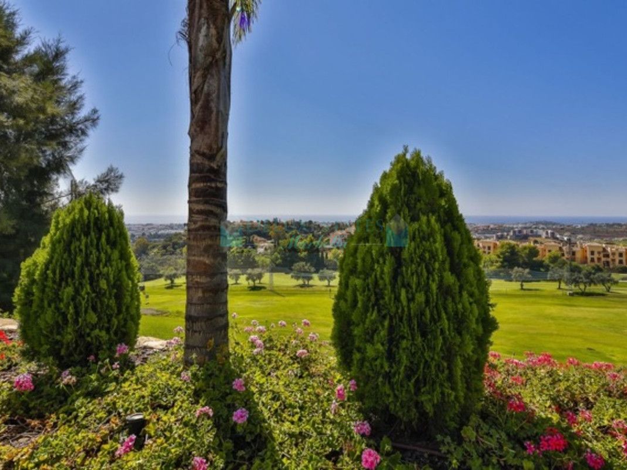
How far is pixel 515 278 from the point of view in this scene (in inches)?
342

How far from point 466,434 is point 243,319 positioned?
11.4ft

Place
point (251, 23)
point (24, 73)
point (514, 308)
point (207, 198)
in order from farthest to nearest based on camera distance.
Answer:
point (24, 73) → point (514, 308) → point (251, 23) → point (207, 198)

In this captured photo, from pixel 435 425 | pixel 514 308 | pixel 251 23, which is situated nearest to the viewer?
pixel 435 425

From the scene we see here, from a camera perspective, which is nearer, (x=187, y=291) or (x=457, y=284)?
(x=457, y=284)

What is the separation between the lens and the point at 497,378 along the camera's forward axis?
2757 mm

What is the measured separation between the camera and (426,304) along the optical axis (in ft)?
6.39

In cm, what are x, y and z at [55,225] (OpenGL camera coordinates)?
(-249, 9, -321)

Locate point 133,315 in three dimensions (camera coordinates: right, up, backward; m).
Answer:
(-1.75, -0.79, -3.24)

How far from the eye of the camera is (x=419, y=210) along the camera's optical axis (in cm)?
209

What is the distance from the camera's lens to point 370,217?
2173 millimetres

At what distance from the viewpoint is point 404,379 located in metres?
1.93

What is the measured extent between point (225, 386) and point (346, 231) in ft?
4.66

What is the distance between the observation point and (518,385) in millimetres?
2671

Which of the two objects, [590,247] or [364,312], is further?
[590,247]

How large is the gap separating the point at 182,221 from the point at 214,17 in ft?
5.84

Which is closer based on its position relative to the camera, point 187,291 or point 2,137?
point 187,291

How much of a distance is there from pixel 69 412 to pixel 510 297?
9600 millimetres

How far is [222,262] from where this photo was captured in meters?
2.83

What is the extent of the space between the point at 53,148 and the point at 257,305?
26.4 ft

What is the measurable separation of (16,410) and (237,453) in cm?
180

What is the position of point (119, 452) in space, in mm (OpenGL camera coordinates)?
(-991, -1110, -1698)

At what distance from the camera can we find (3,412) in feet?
7.72
